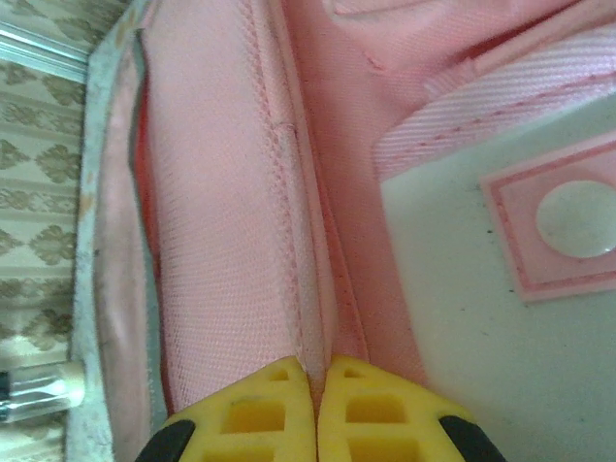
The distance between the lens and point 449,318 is 0.089m.
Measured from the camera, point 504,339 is 0.081m away.
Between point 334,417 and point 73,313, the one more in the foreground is point 334,417.
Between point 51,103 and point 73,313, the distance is 0.368m.
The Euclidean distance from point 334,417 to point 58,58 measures 0.794m.
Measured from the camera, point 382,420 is 0.072m away.
